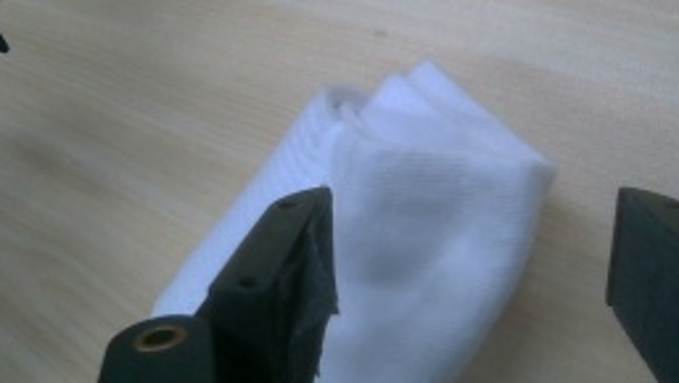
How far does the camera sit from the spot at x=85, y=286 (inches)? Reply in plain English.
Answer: The camera is separated from the spot at x=85, y=286 by 9 inches.
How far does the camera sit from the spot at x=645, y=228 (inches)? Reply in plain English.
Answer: The camera is separated from the spot at x=645, y=228 by 3 inches.
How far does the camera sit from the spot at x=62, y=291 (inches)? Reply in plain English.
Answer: The camera is separated from the spot at x=62, y=291 by 9 inches.
